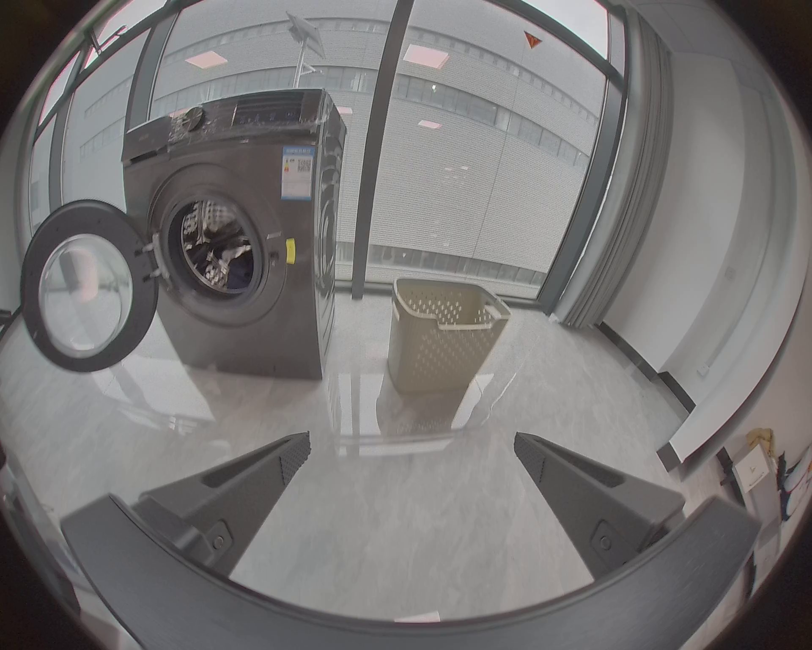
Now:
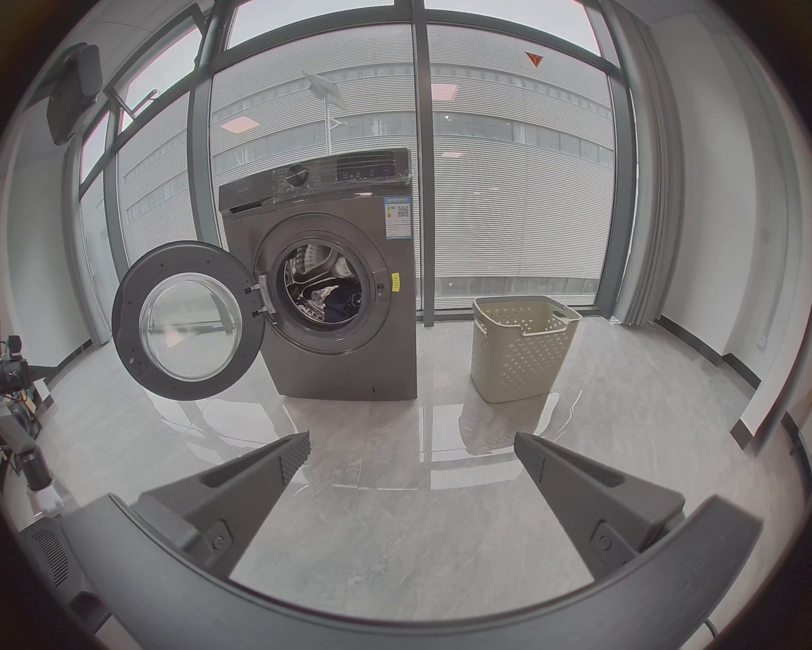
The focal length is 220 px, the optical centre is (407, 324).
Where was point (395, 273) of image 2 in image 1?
[290, 240]
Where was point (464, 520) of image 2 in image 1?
[351, 520]
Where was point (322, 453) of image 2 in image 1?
[216, 434]
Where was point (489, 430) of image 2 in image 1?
[395, 422]
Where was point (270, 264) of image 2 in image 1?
[162, 222]
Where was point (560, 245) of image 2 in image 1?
[512, 233]
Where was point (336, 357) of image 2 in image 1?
[233, 330]
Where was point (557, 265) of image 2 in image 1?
[505, 252]
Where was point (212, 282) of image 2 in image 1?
[103, 244]
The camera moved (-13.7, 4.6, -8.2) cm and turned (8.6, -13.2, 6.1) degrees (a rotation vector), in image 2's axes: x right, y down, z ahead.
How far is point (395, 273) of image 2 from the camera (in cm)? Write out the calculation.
In image 1: (290, 240)
Lens distortion: too large to triangulate
Depth ~ 60.5 cm
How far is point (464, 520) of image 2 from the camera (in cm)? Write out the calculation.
In image 1: (351, 520)
Lens distortion: too large to triangulate
Depth ~ 44.0 cm
